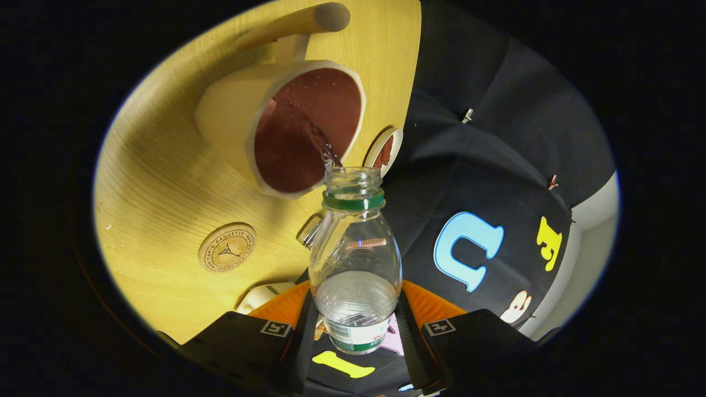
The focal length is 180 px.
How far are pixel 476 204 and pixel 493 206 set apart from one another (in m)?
0.102

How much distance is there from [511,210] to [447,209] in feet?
1.220

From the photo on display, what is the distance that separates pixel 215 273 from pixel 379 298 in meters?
0.219

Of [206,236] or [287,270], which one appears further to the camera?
[287,270]

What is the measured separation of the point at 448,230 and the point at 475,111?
702 millimetres

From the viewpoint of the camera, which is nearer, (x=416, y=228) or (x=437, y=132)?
(x=416, y=228)

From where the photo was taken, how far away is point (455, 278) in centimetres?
54.9

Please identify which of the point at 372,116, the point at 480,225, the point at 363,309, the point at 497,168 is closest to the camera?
the point at 363,309

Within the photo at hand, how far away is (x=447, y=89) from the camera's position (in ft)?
2.042

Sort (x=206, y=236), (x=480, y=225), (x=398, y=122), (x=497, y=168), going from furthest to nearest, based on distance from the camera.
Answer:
1. (x=497, y=168)
2. (x=480, y=225)
3. (x=398, y=122)
4. (x=206, y=236)

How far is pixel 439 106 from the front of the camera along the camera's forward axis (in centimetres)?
73.0

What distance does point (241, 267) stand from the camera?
0.725 ft

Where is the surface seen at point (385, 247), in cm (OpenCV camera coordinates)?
(1.5, 2.6, 9.6)

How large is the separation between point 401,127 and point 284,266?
0.635m

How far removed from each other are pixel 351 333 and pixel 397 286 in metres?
0.054

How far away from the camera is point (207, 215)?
0.136 metres

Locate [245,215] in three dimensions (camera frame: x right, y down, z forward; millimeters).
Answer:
(-139, 13, 195)

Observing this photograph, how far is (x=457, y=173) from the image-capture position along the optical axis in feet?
2.301

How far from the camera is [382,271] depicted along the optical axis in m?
0.094

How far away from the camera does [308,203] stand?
1.133ft

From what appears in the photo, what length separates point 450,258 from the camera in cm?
57.6

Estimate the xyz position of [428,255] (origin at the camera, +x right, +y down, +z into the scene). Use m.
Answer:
(0.255, 0.200, 0.587)

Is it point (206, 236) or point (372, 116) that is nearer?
point (206, 236)
